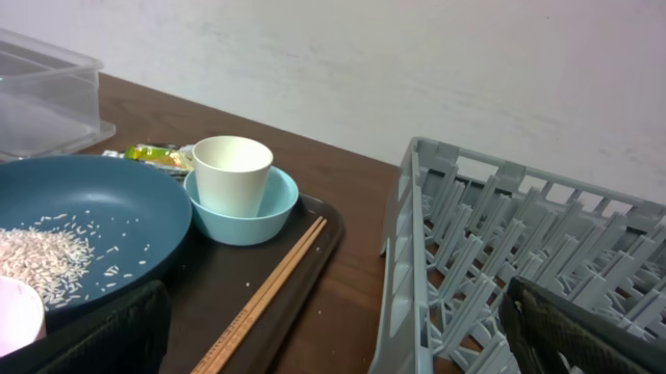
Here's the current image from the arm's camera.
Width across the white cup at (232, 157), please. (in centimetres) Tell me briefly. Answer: It's about 6.5 centimeters across.
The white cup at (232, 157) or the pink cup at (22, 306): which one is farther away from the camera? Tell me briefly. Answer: My answer is the white cup.
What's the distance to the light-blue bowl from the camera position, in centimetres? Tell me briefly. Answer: It's roughly 33.0 centimeters from the lens.
